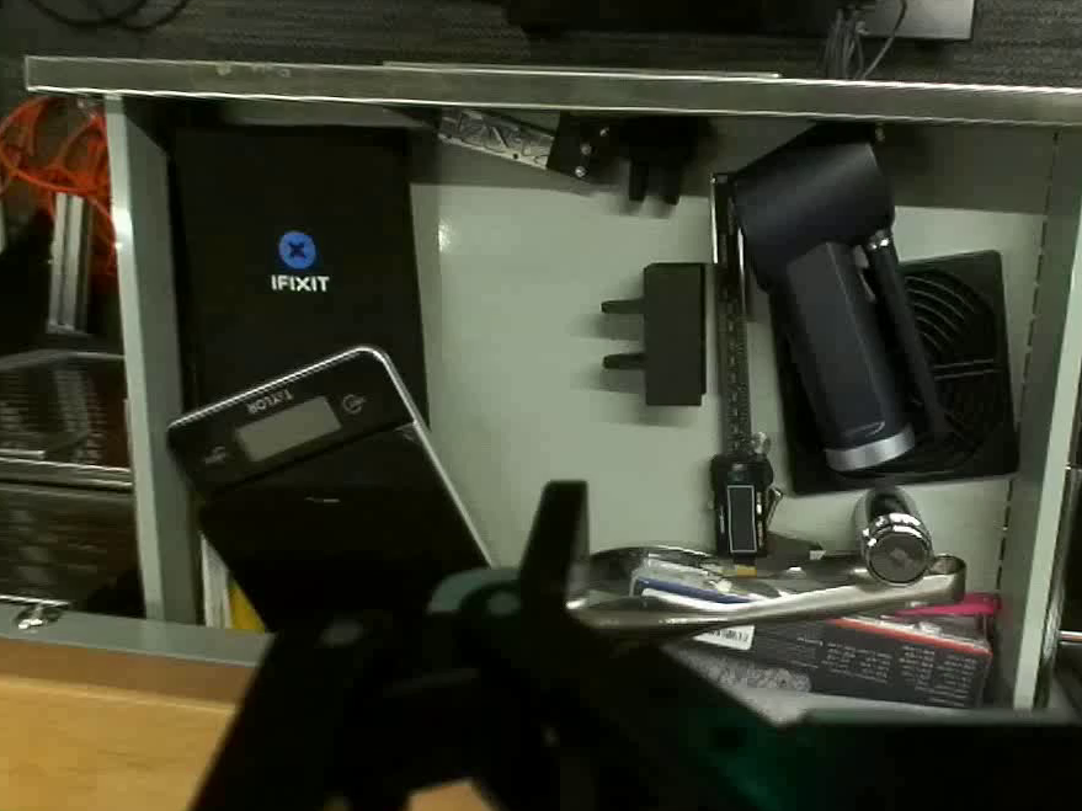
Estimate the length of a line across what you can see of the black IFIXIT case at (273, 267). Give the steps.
True span: about 14.0 cm
Endpoints: (177, 273), (415, 260)
Span in pixels = sqrt((415 - 177)^2 + (273 - 260)^2) = 238 px
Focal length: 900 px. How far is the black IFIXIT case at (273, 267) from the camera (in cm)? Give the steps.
Depth = focal length * true span / span in pixels = 900 * 14.0 / 238 = 52.9 cm
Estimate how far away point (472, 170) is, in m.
0.521
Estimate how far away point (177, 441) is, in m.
0.530
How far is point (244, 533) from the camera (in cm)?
54.0
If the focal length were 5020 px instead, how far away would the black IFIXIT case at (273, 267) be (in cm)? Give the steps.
Depth = focal length * true span / span in pixels = 5020 * 14.0 / 238 = 295.3 cm
